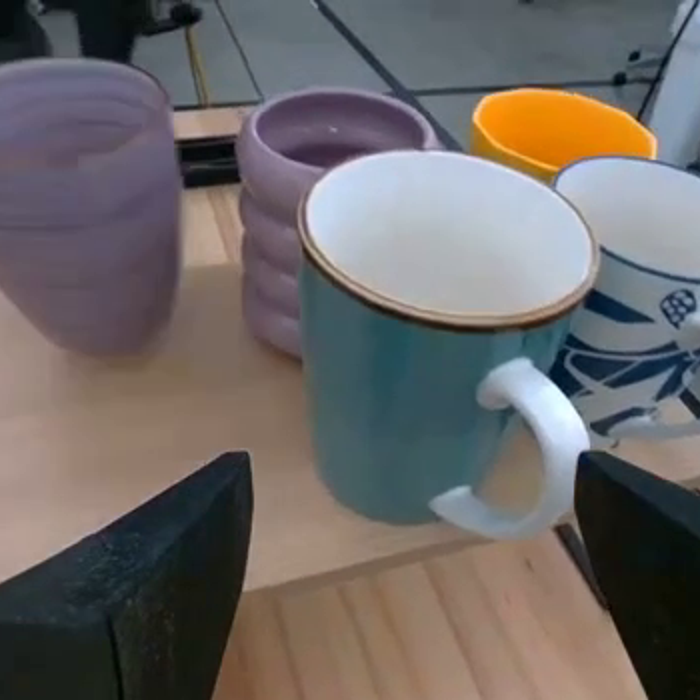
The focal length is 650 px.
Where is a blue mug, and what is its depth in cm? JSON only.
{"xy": [449, 269], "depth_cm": 19.5}
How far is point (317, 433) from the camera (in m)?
0.260
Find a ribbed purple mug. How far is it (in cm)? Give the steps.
Location: (43, 131)
Endpoints: (34, 61), (75, 350)
Size in the image = √((75 − 34)² + (350 − 61)²) = 292 px
True size ≈ 11.7 cm
Depth = focal length × true size / size in the image = 650 × 11.7 / 292 = 26.0 cm
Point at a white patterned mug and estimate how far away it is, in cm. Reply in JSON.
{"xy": [689, 241], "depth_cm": 26.5}
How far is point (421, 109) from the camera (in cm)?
280.8
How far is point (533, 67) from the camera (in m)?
3.336
